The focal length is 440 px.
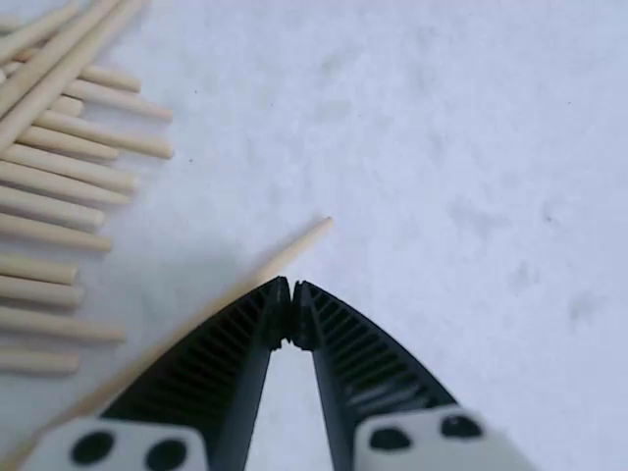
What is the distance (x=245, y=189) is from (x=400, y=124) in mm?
63

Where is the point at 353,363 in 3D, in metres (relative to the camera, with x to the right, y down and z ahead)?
(0.010, 0.028, 0.094)

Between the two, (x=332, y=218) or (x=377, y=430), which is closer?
(x=377, y=430)

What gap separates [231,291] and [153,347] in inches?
1.08

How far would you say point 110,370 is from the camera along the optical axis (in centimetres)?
12.7

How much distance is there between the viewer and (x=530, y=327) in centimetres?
16.8

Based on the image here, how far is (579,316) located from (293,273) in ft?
0.380

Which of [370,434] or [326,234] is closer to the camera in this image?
[370,434]

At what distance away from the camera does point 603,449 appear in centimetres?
16.9

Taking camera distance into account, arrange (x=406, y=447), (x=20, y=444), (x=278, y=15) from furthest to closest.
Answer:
(x=278, y=15), (x=20, y=444), (x=406, y=447)

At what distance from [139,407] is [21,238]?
68 millimetres

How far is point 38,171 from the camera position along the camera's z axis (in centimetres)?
12.3

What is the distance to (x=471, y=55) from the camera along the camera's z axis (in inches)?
6.95

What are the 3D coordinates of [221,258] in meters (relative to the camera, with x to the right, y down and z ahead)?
(-0.027, 0.009, 0.140)

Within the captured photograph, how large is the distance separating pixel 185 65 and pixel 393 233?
3.53 inches

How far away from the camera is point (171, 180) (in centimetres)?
13.9

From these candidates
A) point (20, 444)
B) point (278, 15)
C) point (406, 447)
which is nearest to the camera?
point (406, 447)

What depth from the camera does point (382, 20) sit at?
167 millimetres

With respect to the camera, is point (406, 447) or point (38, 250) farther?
point (38, 250)

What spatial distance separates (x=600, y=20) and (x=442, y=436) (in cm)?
20.9

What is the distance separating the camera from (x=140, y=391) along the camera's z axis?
0.087 meters

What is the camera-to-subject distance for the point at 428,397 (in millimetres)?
85

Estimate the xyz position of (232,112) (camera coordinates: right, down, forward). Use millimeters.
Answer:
(-25, -38, 147)
